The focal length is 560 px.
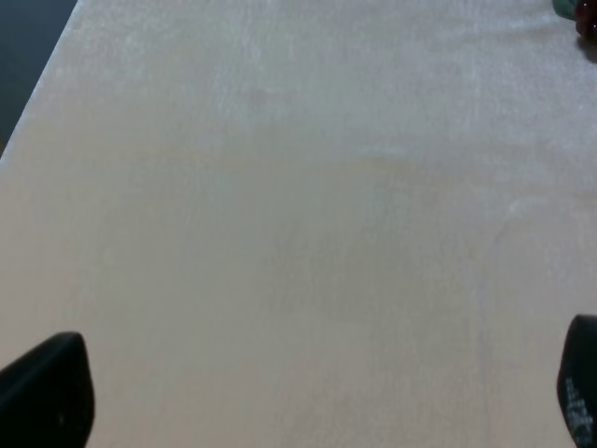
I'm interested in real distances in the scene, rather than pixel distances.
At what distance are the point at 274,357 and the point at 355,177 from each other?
0.493ft

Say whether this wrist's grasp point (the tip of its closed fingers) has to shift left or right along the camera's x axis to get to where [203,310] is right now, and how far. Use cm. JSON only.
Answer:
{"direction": "left", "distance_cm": 6.4}

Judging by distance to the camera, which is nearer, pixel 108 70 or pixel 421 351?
pixel 421 351

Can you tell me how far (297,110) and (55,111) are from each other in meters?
0.184

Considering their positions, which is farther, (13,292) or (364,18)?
(364,18)

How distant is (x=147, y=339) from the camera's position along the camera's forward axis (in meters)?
0.331

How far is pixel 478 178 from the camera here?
1.358ft

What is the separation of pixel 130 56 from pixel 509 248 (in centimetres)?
33.3

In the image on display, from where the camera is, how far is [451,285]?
365mm

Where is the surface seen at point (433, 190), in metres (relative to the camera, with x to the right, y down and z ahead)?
(0.093, -0.026, 0.408)

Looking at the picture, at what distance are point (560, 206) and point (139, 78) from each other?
1.093ft

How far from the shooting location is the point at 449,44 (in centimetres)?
50.3

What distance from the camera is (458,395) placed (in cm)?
32.1

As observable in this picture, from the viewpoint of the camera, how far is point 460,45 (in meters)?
0.503

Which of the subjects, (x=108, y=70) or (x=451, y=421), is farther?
(x=108, y=70)

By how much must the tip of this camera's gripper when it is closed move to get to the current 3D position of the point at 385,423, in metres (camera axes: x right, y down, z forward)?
(0.041, 0.076, 0.186)

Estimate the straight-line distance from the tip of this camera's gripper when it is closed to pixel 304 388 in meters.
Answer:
0.204

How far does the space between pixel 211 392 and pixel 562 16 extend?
0.463 metres

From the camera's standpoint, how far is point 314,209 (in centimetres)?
39.3

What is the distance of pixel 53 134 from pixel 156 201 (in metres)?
0.101

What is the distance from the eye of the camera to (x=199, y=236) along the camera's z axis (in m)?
0.375

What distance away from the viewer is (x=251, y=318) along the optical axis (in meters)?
0.342

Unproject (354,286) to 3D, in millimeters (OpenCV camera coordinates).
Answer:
(33, 37, 360)

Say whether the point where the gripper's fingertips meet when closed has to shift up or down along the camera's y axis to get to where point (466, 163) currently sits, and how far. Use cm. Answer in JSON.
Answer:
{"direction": "up", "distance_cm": 7.7}

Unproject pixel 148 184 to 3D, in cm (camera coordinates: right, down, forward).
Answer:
(-10.8, -3.0, 39.7)
